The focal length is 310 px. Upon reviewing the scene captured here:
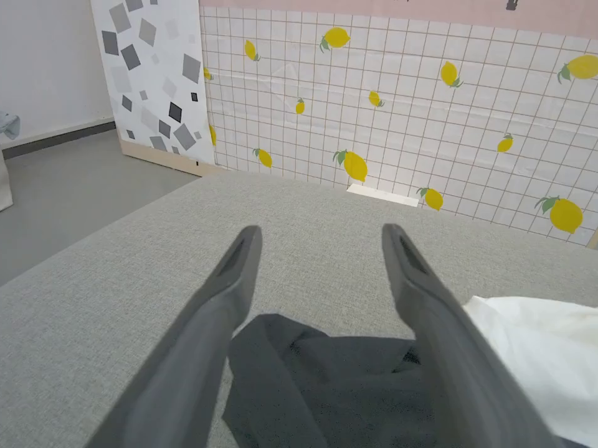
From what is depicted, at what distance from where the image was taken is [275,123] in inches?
38.94

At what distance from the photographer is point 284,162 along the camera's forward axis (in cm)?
104.7

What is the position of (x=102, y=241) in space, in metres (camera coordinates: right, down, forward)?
(-0.219, 0.020, 0.348)

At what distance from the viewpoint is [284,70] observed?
0.89m

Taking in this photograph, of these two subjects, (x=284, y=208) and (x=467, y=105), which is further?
(x=467, y=105)

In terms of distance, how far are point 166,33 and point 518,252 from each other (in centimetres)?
115.4

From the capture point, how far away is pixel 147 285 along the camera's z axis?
29.1 cm

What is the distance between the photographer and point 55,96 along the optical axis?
1.40m

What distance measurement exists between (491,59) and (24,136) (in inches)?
70.81

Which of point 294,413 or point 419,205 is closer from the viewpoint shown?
point 294,413

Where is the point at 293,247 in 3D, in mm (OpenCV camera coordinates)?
(-7, 26, 335)

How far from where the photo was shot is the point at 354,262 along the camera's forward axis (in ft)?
1.04

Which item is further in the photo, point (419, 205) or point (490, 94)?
point (419, 205)

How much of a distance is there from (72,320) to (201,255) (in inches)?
4.67

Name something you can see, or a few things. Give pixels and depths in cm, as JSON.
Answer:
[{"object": "dark sleeve", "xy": [316, 386], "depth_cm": 20.9}]

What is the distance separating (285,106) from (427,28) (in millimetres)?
436

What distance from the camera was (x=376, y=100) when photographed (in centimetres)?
82.1

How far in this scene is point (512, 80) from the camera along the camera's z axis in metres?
0.67
